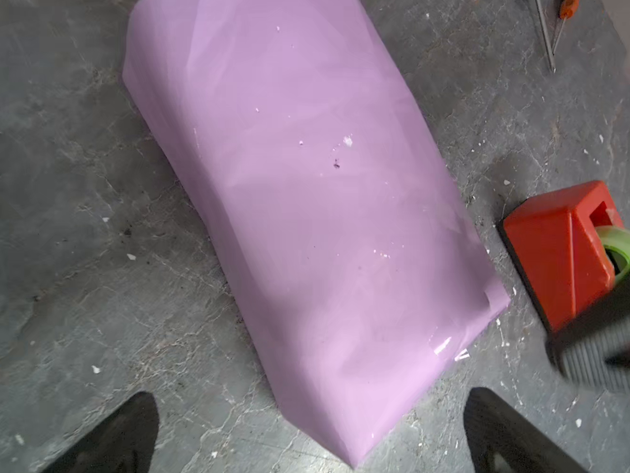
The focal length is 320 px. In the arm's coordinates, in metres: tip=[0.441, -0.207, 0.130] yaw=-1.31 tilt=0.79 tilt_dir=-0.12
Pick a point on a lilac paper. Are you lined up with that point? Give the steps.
Lilac paper: at (263, 80)
Where the gripper would land if it went straight down: (243, 366)
Gap right in the picture ≈ -0.012 m, ignoring height (the point only appears right of the landing spot because of the viewpoint)
Gap up in the picture ≈ 0.125 m
Picture right, in the arm's axes = (cos(yaw), sin(yaw)) = (cos(-1.31), sin(-1.31)) = (0.258, -0.966)
Picture up, in the arm's axes = (-sin(yaw), cos(yaw)) = (0.966, 0.258)
Move = gap right · picture right + gap up · picture up = -0.012 · (0.258, -0.966) + 0.125 · (0.966, 0.258) = (0.118, 0.044) m
Target = tip + move = (0.441, -0.207) + (0.118, 0.044) = (0.559, -0.163) m
Length of the move = √(0.118² + 0.044²) = 0.126 m
Lined up (within 0.02 m)? 0.126 ≥ 0.02, so no
